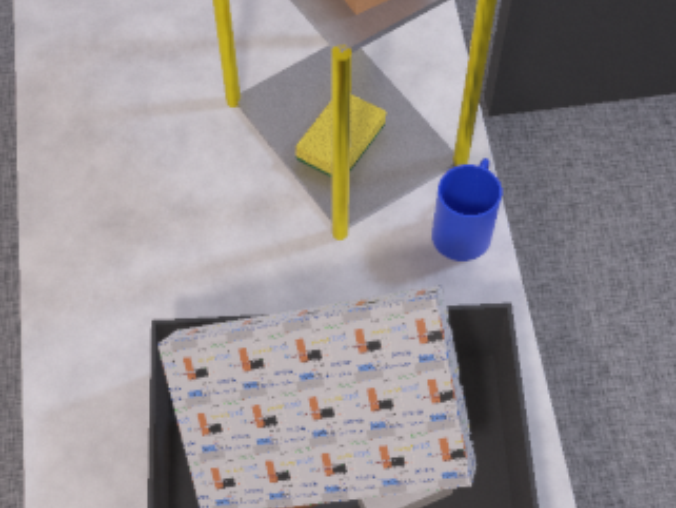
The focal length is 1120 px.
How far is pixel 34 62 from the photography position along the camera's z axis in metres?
1.595

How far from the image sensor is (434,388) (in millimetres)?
1048

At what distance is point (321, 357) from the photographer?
1.066 m

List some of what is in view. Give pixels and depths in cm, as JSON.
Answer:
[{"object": "mug", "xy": [466, 199], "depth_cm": 143.4}, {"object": "box", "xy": [321, 403], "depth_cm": 107.4}, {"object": "sponge", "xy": [361, 135], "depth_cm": 147.8}]

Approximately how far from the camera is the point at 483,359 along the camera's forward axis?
4.410ft

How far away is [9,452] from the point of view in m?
2.102

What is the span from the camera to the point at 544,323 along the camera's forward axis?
225.2cm

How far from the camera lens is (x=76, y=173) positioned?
4.900ft
